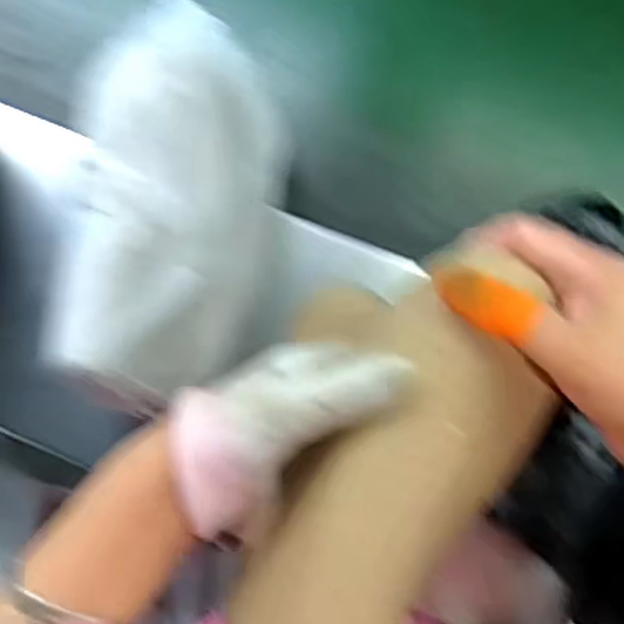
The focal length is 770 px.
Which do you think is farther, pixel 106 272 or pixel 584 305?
pixel 106 272

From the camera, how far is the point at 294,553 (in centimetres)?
32.6

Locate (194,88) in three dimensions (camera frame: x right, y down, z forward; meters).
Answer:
(-0.071, -0.135, 0.463)

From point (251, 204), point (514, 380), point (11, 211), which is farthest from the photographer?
point (11, 211)

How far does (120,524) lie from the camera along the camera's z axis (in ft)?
1.11

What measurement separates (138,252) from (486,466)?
0.23 metres

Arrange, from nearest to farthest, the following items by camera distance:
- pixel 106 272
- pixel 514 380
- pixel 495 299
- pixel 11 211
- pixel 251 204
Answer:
pixel 495 299
pixel 514 380
pixel 106 272
pixel 251 204
pixel 11 211

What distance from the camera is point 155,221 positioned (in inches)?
17.83

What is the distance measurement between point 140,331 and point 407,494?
188mm

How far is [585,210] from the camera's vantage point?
1.605ft

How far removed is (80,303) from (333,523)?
195 mm

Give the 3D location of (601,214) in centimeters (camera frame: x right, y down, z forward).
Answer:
(18.2, -6.2, 48.9)

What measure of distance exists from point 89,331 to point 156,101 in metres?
0.14

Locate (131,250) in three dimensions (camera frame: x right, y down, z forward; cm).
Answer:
(-10.3, -3.5, 43.7)

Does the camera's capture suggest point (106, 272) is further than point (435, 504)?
Yes

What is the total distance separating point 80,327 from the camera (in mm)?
419

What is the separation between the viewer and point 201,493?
1.099 feet

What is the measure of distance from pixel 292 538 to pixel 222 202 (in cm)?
23.1

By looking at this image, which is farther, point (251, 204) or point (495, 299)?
point (251, 204)

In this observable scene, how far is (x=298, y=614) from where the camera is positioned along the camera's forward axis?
314mm

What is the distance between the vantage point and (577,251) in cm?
33.8

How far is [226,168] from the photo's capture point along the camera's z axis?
0.48 m

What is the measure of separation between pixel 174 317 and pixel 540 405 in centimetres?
21.5
